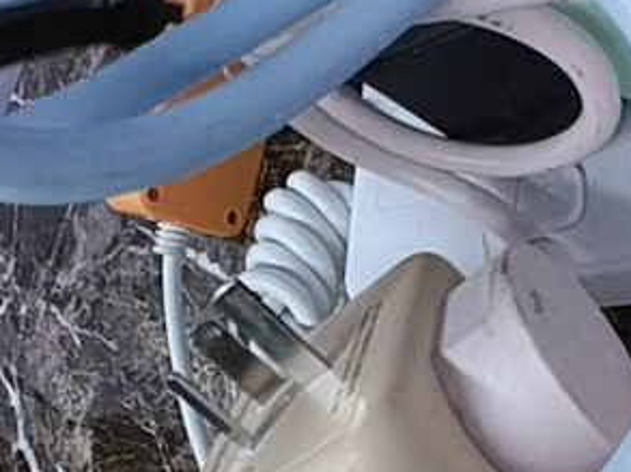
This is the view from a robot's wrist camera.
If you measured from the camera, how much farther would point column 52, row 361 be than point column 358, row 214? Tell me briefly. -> Something like 18.3 centimetres.
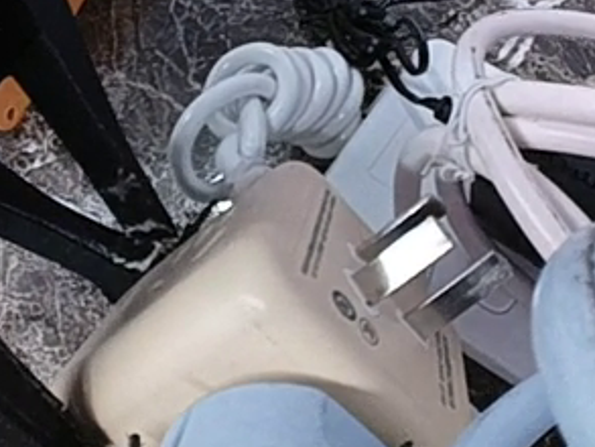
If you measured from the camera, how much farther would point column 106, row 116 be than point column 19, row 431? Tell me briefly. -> Something like 4.6 centimetres.
